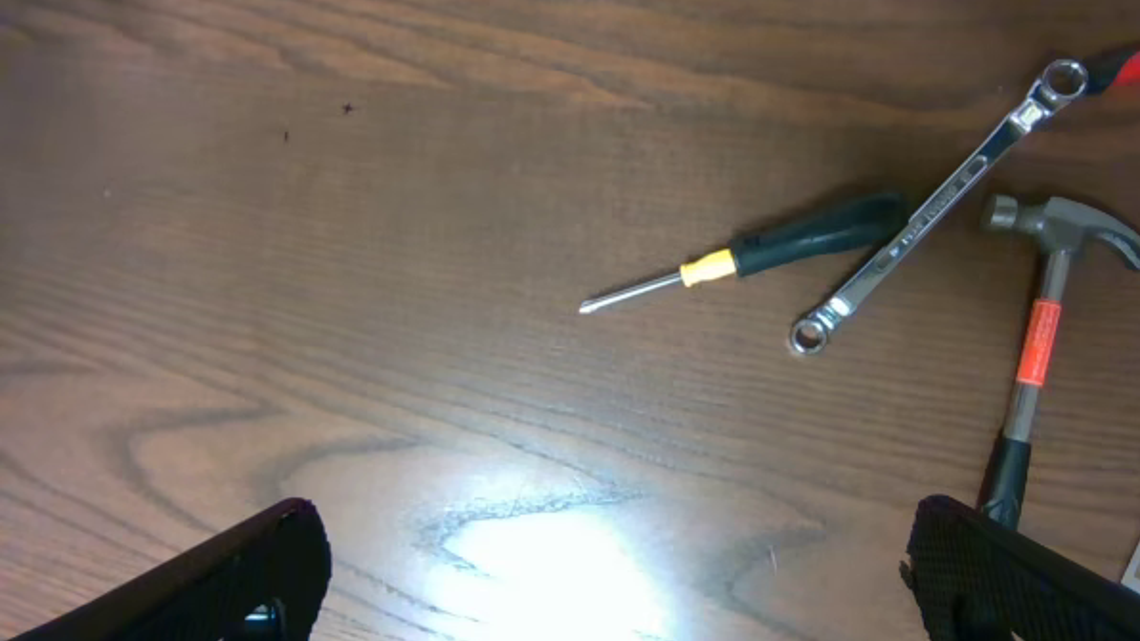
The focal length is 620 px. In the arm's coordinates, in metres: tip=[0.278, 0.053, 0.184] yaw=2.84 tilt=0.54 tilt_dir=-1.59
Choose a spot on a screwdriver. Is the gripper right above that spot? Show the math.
Screwdriver: pixel (865, 219)
Where the gripper would land: (678, 433)
Gap right in the image ~ 0.081 m
Gap up in the image ~ 0.093 m
Image right, in the arm's axes = (cos(yaw), sin(yaw)) = (cos(2.84), sin(2.84)) = (-0.955, 0.297)
Image up, in the arm's axes = (-sin(yaw), cos(yaw)) = (-0.297, -0.955)
Move = gap right * image right + gap up * image up = 0.081 * (-0.955, 0.297) + 0.093 * (-0.297, -0.955) = (-0.105, -0.065) m
Target = tip + move = (0.278, 0.053) + (-0.105, -0.065) = (0.173, -0.012) m
Length of the move = sqrt((-0.105)**2 + (-0.065)**2) = 0.123 m
Lined up (within 0.02 m)? 0.123 >= 0.02, so no
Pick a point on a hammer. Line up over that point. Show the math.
Hammer: pixel (1060, 221)
Where the gripper would land: (678, 433)
Gap right in the image ~ 0.159 m
Gap up in the image ~ 0.090 m
Image right, in the arm's axes = (cos(yaw), sin(yaw)) = (cos(2.84), sin(2.84)) = (-0.955, 0.297)
Image up, in the arm's axes = (-sin(yaw), cos(yaw)) = (-0.297, -0.955)
Move = gap right * image right + gap up * image up = 0.159 * (-0.955, 0.297) + 0.090 * (-0.297, -0.955) = (-0.179, -0.039) m
Target = tip + move = (0.278, 0.053) + (-0.179, -0.039) = (0.099, 0.014) m
Length of the move = sqrt((-0.179)**2 + (-0.039)**2) = 0.183 m
Lined up before the move (within 0.02 m)? 0.183 >= 0.02, so no
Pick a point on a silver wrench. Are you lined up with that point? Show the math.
Silver wrench: pixel (1060, 85)
Where the gripper would land: (678, 433)
Gap right in the image ~ 0.164 m
Gap up in the image ~ 0.149 m
Image right, in the arm's axes = (cos(yaw), sin(yaw)) = (cos(2.84), sin(2.84)) = (-0.955, 0.297)
Image up, in the arm's axes = (-sin(yaw), cos(yaw)) = (-0.297, -0.955)
Move = gap right * image right + gap up * image up = 0.164 * (-0.955, 0.297) + 0.149 * (-0.297, -0.955) = (-0.201, -0.094) m
Target = tip + move = (0.278, 0.053) + (-0.201, -0.094) = (0.077, -0.041) m
Length of the move = sqrt((-0.201)**2 + (-0.094)**2) = 0.222 m
Lined up (within 0.02 m)? 0.222 >= 0.02, so no
